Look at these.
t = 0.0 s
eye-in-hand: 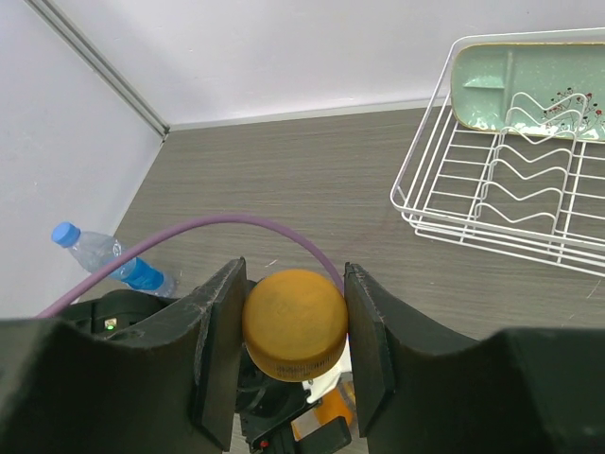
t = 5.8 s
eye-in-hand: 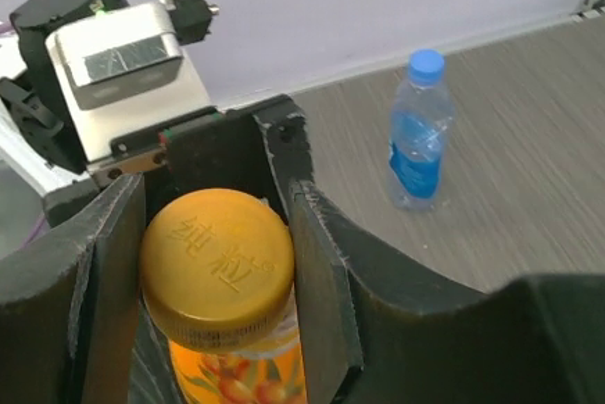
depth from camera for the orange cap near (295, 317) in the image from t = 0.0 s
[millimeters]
126
